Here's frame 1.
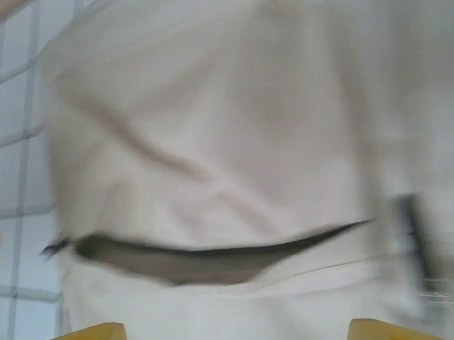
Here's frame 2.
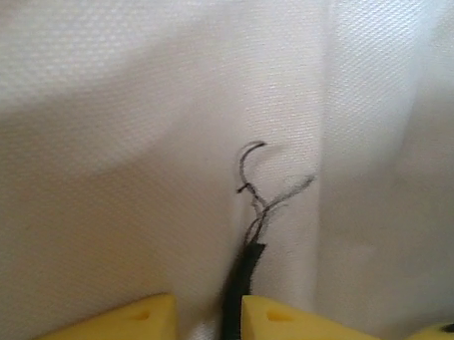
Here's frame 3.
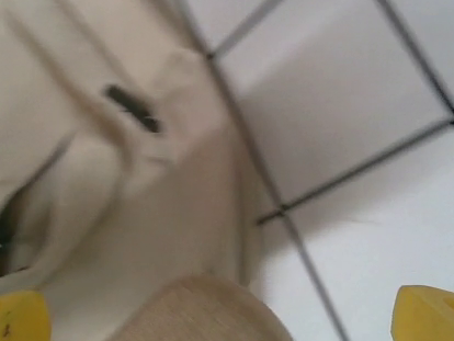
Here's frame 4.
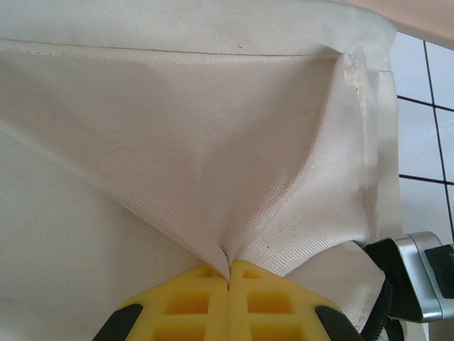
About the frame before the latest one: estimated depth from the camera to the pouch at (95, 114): 278 mm
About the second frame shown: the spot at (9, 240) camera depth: 67 mm
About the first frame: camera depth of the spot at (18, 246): 479 mm
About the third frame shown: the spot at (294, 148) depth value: 232 mm
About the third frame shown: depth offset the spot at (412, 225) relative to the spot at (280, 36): -31 mm
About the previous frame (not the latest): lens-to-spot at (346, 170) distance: 215 mm
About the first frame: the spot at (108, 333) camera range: 80 mm
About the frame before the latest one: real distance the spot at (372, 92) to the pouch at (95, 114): 171 mm
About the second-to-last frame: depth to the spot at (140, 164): 264 mm
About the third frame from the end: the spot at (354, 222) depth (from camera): 119 mm
